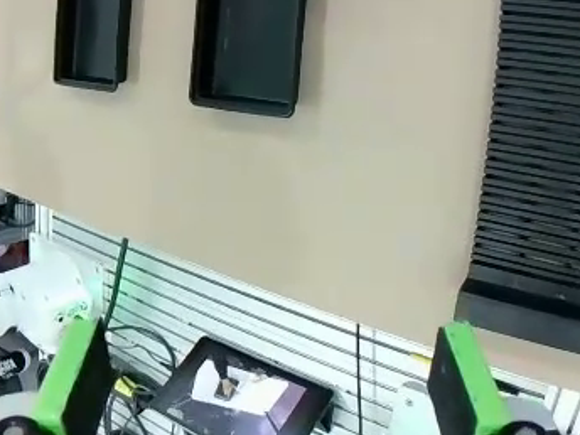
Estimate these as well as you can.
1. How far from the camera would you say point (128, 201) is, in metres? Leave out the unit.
0.797
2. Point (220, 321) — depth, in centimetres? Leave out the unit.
93.4
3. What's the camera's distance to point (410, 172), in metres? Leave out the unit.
0.574
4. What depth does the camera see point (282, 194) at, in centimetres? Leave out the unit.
65.9
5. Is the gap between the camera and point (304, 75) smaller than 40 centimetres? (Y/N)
N
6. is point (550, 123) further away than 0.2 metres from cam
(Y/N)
Y
